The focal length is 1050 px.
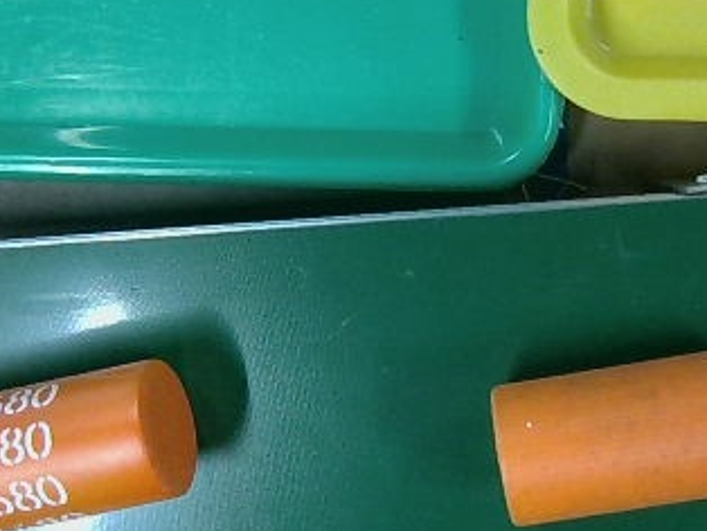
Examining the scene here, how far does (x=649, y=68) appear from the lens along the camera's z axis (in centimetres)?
37.7

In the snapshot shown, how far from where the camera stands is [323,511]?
0.361 metres

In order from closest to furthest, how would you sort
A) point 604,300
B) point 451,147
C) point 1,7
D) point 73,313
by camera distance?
point 604,300
point 73,313
point 451,147
point 1,7

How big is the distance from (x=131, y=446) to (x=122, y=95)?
0.150m

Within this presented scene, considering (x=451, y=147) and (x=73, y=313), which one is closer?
(x=73, y=313)

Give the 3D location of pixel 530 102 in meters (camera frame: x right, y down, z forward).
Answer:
(0.064, -0.060, 0.382)

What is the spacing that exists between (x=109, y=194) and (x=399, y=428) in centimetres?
15.7

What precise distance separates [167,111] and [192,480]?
5.66 inches

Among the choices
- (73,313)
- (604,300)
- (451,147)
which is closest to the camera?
(604,300)

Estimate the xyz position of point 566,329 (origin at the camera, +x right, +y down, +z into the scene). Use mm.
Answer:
(70, 21, 342)

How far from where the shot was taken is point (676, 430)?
0.304 m

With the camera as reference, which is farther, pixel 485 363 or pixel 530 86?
pixel 530 86

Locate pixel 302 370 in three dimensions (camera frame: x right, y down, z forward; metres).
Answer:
(-0.017, 0.035, 0.356)

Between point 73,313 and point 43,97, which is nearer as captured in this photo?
point 73,313

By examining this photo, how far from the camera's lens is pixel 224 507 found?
366 millimetres

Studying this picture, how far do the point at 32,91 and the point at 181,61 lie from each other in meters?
0.060

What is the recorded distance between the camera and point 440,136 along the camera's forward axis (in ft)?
1.316

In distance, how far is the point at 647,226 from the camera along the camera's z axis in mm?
333

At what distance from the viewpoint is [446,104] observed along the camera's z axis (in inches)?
15.81

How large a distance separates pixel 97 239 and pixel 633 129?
0.655ft

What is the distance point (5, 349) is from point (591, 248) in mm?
202

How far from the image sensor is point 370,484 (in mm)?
357

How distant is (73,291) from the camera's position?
1.196 ft
